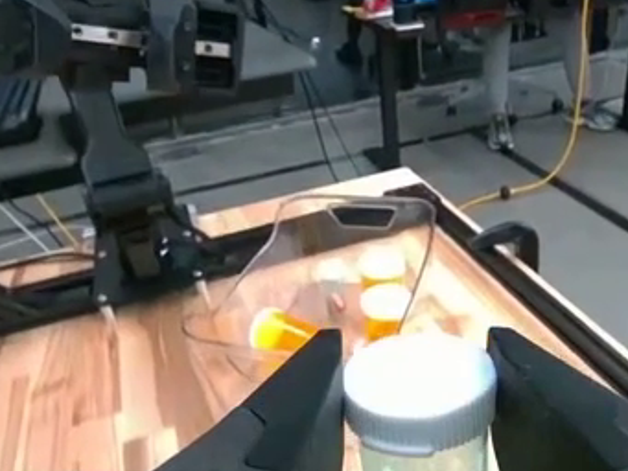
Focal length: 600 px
Operator: Estimate the distance between the camera and the white cap at (413,403). Answer in mm. No need to be exact. Digits only.
Robot: 85
Operator: Checking: how far is the surface at (592,80) from my camera right now, in mm? No need to be exact. Digits only.
Robot: 3676
Operator: For my depth test, please say which of the surface at (166,425) and the surface at (409,249) is the farther object.
Robot: surface at (409,249)
Operator: Camera-to-surface at (514,124) range, in mm? No need to be exact. Digits only.
Robot: 3360
Operator: Please report the distance between the lens and the surface at (511,352). Answer in mm. No need to be exact. Digits only.
Robot: 90
Operator: At what distance from the camera does the surface at (466,378) appear, in mm? No need to be exact. Digits only.
Robot: 89
Operator: Depth to the surface at (56,368), please. Answer in mm. No need to be exact. Digits only.
Robot: 616
Operator: Please determine how far apart the white cap at (413,403) and the surface at (56,368) are. Answer in mm. No need to be exact. Digits only.
Robot: 607
